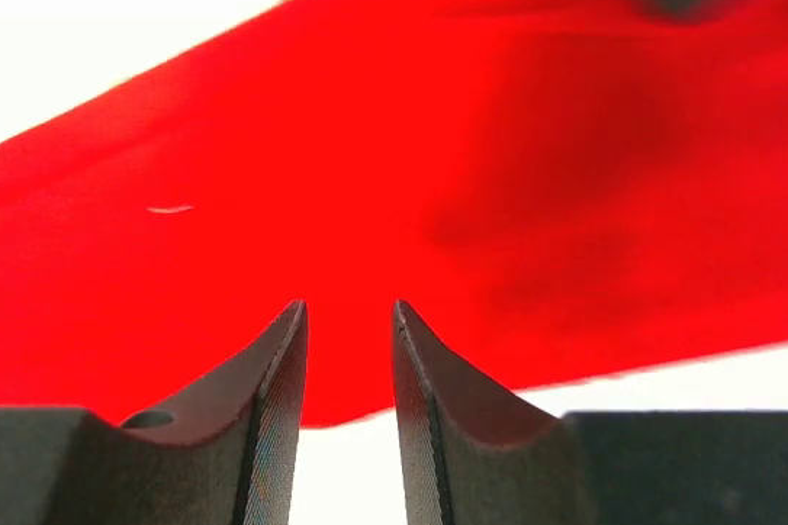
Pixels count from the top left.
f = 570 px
- In gripper-forward terms, how far away is the red cloth located at (466, 131) from the tips in cm? No need to be exact.
- 7 centimeters
